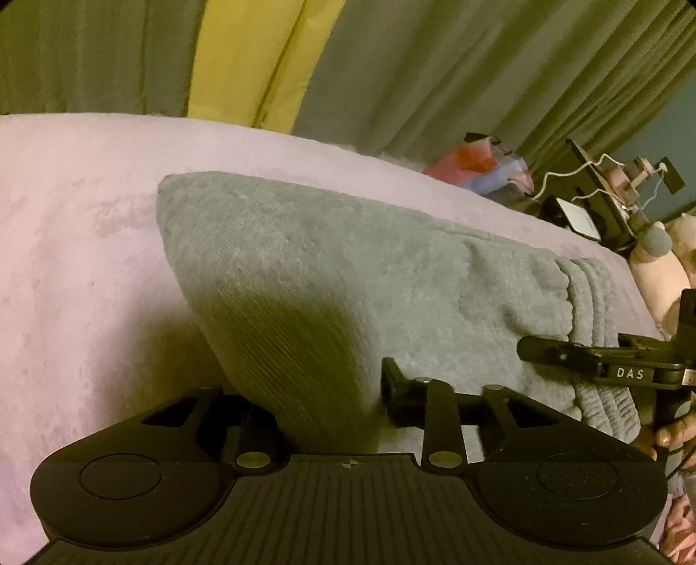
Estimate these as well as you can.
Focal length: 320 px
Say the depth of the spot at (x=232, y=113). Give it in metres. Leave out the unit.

0.708

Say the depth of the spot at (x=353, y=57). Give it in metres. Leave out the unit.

0.705

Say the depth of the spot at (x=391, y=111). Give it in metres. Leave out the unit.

0.861

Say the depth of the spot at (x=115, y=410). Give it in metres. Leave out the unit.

0.110

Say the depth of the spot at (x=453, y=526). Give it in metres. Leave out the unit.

0.043

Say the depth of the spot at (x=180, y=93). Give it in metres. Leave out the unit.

0.617

